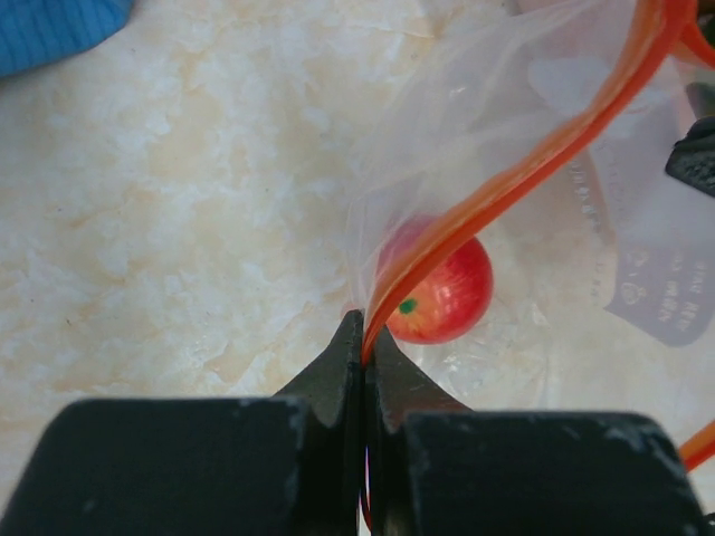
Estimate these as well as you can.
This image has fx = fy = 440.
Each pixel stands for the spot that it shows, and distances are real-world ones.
spatial distance the spot at [352, 161] to the spot at [487, 284]:
16.5 centimetres
the spot at [487, 284] z-depth:
25.0 centimetres
camera depth of the spot at [402, 370]:
9.6 centimetres
depth to the spot at [0, 221]:
35.0 centimetres
measured depth of the spot at [434, 331]:
24.8 centimetres
the spot at [564, 260] depth (from camera):
35.9 centimetres
the spot at [352, 161] camera distance:
35.7 centimetres
the spot at [101, 321] observed depth:
35.1 centimetres
